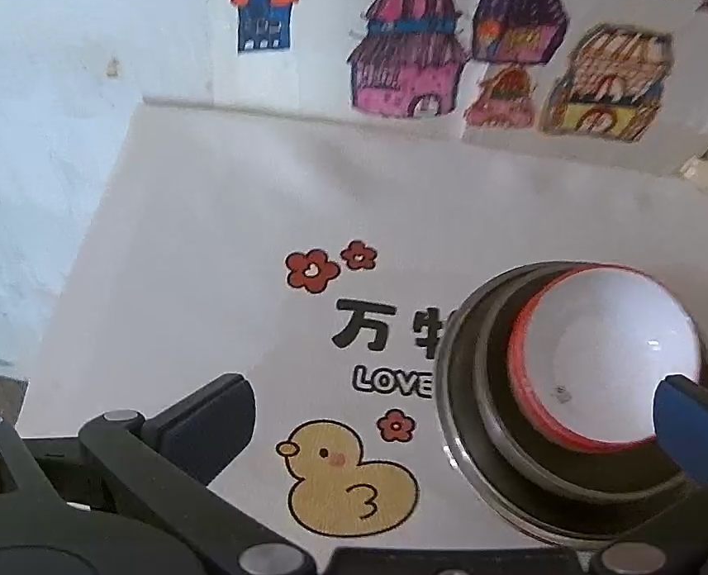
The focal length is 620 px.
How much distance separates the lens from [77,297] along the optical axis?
34.3cm

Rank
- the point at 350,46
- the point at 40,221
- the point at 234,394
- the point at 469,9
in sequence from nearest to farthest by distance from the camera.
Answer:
the point at 234,394 → the point at 469,9 → the point at 350,46 → the point at 40,221

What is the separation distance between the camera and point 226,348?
33.4 cm

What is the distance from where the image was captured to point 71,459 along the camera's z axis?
9.2 cm

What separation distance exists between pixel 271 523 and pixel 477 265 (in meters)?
0.197

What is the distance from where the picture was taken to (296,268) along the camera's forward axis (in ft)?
1.197

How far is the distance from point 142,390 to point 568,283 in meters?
0.225

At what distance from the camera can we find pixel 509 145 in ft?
1.410

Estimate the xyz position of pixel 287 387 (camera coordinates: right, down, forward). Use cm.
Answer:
(-3.6, 5.3, 32.3)

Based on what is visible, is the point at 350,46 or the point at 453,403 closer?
the point at 453,403

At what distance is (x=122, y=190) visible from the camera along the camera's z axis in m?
0.388

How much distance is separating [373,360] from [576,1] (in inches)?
9.87

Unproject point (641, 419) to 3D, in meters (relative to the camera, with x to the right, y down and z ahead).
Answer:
(0.126, 0.061, 0.250)

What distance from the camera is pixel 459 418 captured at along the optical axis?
280 millimetres

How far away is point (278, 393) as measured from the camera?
0.321m

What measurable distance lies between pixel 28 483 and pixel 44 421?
0.256 metres

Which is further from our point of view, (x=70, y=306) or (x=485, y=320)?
(x=70, y=306)
